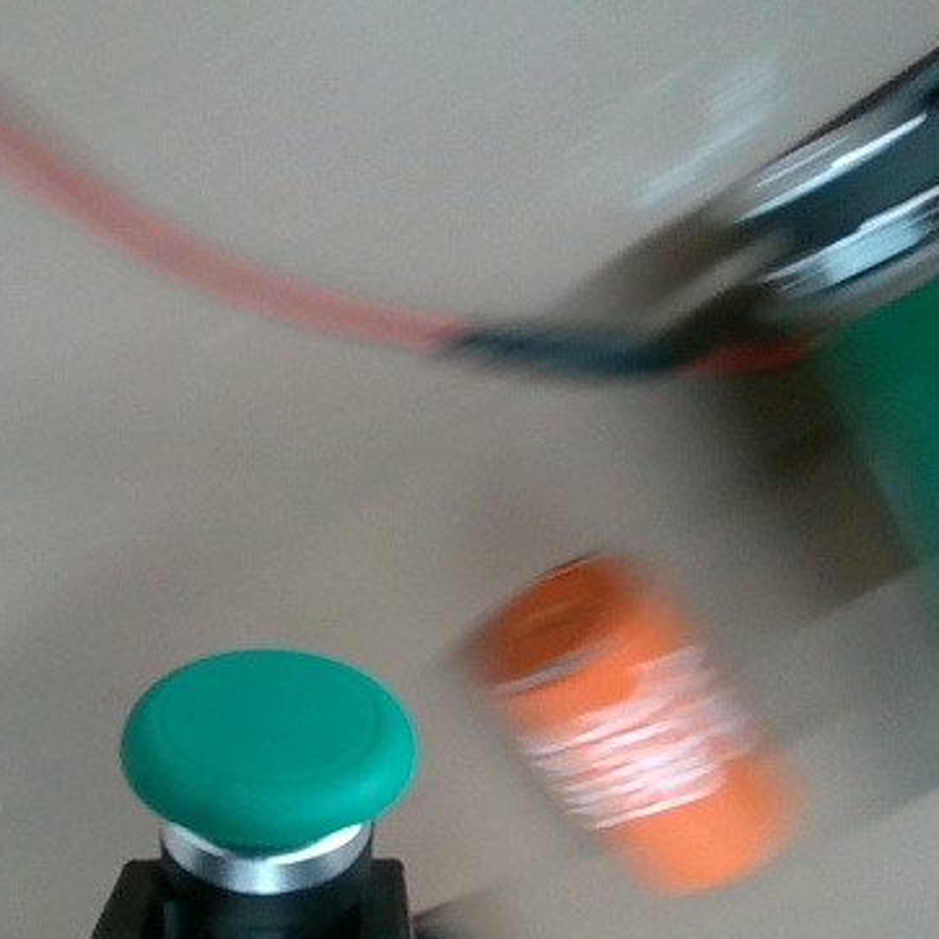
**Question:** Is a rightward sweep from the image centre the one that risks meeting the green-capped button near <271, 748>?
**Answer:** No.

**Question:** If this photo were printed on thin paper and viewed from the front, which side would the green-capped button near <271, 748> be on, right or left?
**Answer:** Left.

